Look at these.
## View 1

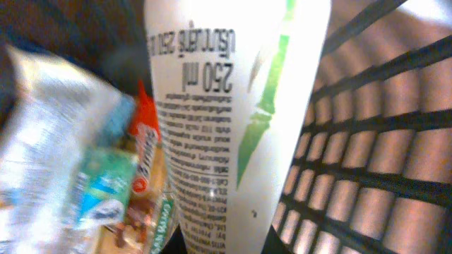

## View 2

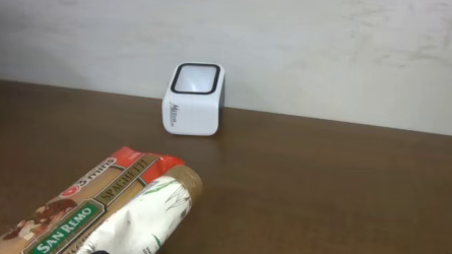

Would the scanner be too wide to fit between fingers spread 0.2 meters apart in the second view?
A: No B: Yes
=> A
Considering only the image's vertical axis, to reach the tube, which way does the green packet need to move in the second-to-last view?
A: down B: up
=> B
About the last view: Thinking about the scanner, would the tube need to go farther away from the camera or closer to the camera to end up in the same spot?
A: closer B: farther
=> B
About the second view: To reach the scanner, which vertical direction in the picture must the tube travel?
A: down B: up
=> B
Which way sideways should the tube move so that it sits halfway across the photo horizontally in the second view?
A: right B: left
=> A
